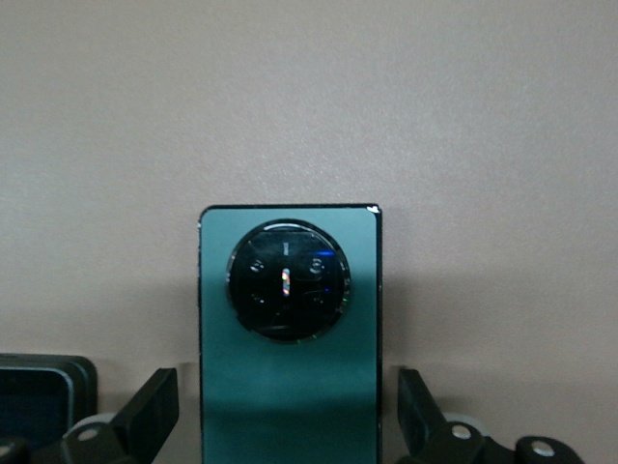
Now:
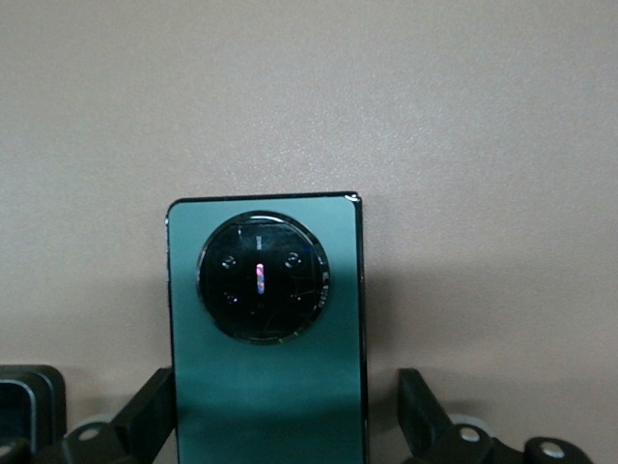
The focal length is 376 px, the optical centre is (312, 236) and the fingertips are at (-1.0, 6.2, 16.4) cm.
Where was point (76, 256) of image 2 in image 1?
[112, 255]
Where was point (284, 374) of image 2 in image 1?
[304, 372]
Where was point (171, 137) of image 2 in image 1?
[207, 147]
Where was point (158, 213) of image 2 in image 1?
[192, 217]
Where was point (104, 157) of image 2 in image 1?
[143, 162]
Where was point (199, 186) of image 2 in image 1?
[231, 193]
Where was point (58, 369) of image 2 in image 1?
[91, 361]
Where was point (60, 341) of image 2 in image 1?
[94, 334]
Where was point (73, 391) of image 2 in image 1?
[105, 382]
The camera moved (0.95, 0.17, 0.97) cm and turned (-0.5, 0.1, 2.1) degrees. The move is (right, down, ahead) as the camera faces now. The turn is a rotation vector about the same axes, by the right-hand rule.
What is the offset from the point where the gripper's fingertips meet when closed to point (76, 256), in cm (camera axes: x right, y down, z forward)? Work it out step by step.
In image 1: (112, 255)
Lens distortion: small
Corrected for the turn = (112, 255) rotated by (0.5, -0.1, -2.1) degrees = (112, 259)
Parallax in x = 112 − 76 = 36 px
Pixels from centre = 112 − 312 = -200 px
Depth = (focal length × move right − pixels from centre × move ahead) / parallax = (376 × 0.95 − (-200) × 0.97) / 36 = (357.2 − (-194)) / 36 = 551.2 / 36 = 15.3 cm
Right of the camera = (x − centre x) × depth / focal length = (76 − 312) × 15.3 / 376 = -9.6 cm
Down from the camera = (y − centre y) × depth / focal length = (256 − 236) × 15.3 / 376 = 0.8 cm
Offset = (right, down, depth) − fingertips = (-9.6, 0.8, 15.3) − (-1.0, 6.2, 16.4) = (-8.6, -5.4, -1.1) cm
Would the fingertips close on that exact spot? no
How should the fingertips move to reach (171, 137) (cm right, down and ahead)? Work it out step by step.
In image 1: (207, 147)
Lens distortion: small
Corrected for the turn = (207, 147) rotated by (0.5, -0.1, -2.1) degrees = (203, 147)
Parallax in x = 203 − 171 = 32 px
Pixels from centre = 203 − 312 = -109 px
Depth = (focal length × move right − pixels from centre × move ahead) / parallax = (376 × 0.95 − (-109) × 0.97) / 32 = (357.2 − (-105.73)) / 32 = 462.93 / 32 = 14.5 cm
Right of the camera = (x − centre x) × depth / focal length = (171 − 312) × 14.5 / 376 = -5.4 cm
Down from the camera = (y − centre y) × depth / focal length = (137 − 236) × 14.5 / 376 = -3.8 cm
Offset = (right, down, depth) − fingertips = (-5.4, -3.8, 14.5) − (-1.0, 6.2, 16.4) = (-4.4, -10.0, -1.9) cm
Would the fingertips close on that exact spot? no
